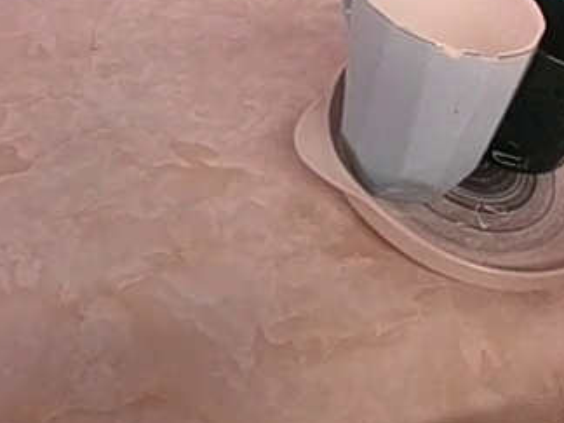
How much deeper does the surface at x=107, y=56 sit in the image than the surface at x=122, y=197?
roughly 7.1 cm
What's the depth of the surface at x=89, y=343 in this frame?
roughly 26.4 cm
Work out how far the surface at x=343, y=21 is from the surface at x=89, y=343.
roughly 29.4 cm
what is distance of the surface at x=343, y=21 to the camera
roughly 43.6 cm
Which object has the greater depth, the surface at x=507, y=201 or the surface at x=77, y=373?
the surface at x=507, y=201
Can you tell how far the surface at x=563, y=112 is from the camera?
roughly 29.8 cm
how far is it the surface at x=507, y=201 to the surface at x=107, y=56
roughly 26.5 cm
